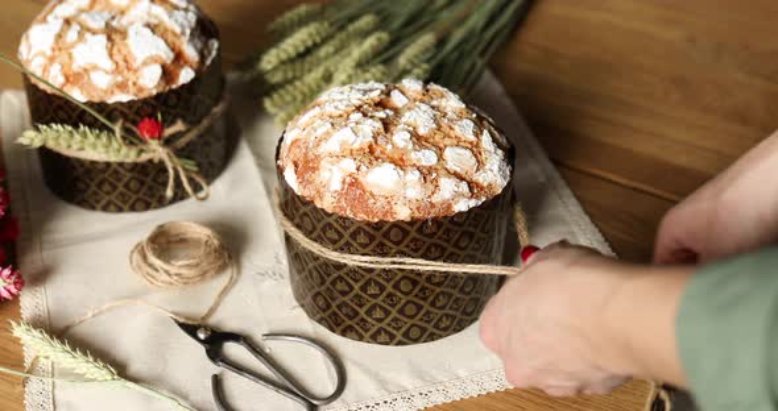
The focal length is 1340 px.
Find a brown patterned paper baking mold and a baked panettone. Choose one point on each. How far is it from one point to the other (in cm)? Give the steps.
Brown patterned paper baking mold: pixel (394, 289), depth ≈ 77.1 cm
Baked panettone: pixel (393, 210), depth ≈ 74.2 cm
Difference across the image ≈ 4.6 cm
Depth difference = 77.1 − 74.2 = 2.9 cm
Straight-line distance = √(difference across the image² + depth difference²) = √(4.6² + 2.9²) = 5.4 cm
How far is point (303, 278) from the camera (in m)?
0.806
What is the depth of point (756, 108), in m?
1.016
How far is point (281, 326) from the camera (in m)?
0.810
